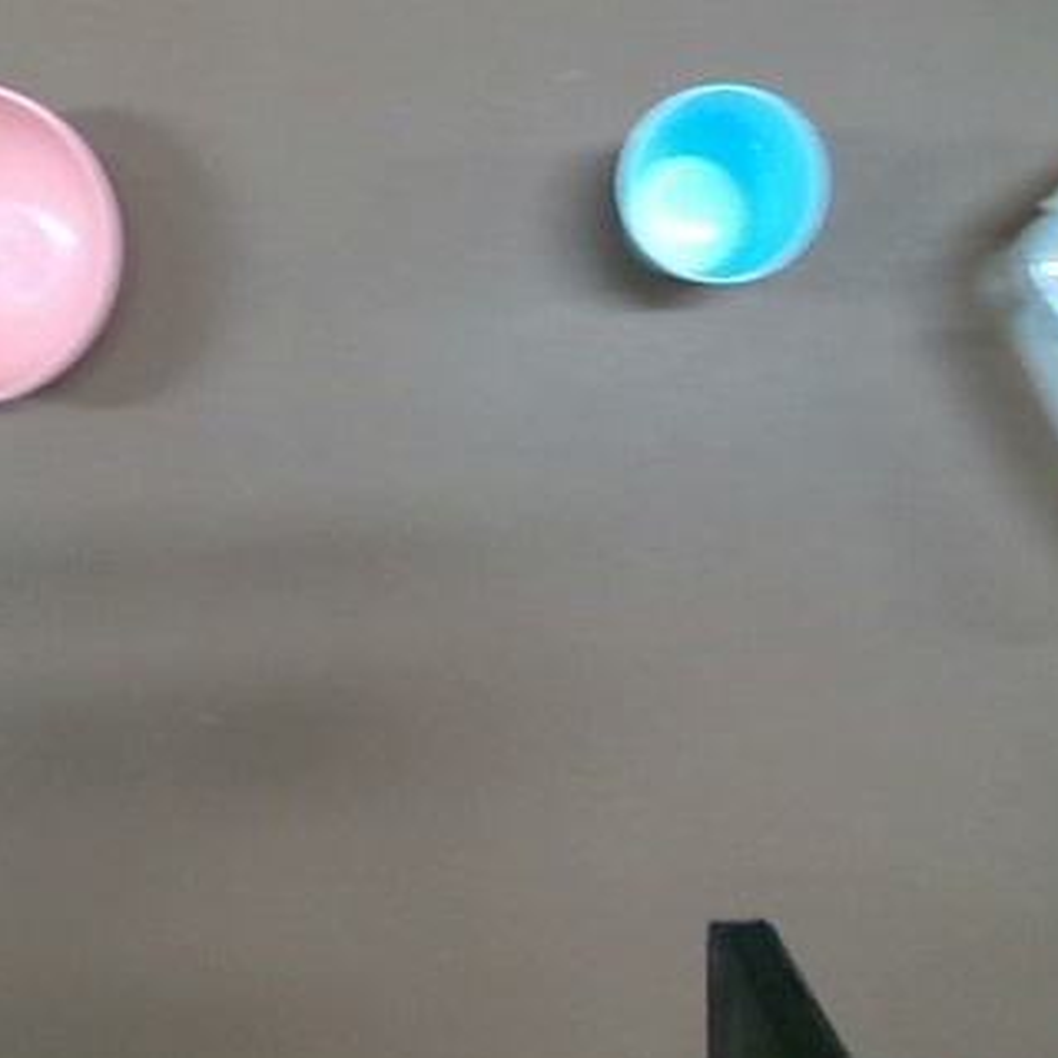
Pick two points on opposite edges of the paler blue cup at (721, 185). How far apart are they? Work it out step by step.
Real span ≈ 8.4 cm
Endpoints: (721, 84), (721, 283)
Span in pixels = 283 − 84 = 199 px
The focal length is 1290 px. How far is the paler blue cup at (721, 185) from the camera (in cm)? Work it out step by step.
Distance from the camera = focal length × real span ÷ span in pixels = 1290 × 8.4 ÷ 199 = 54.5 cm
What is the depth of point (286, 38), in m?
0.57
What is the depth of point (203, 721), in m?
0.59
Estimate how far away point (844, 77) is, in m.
0.56
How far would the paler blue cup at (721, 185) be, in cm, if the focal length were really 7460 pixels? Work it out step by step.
Distance from the camera = focal length × real span ÷ span in pixels = 7460 × 8.4 ÷ 199 = 314.9 cm
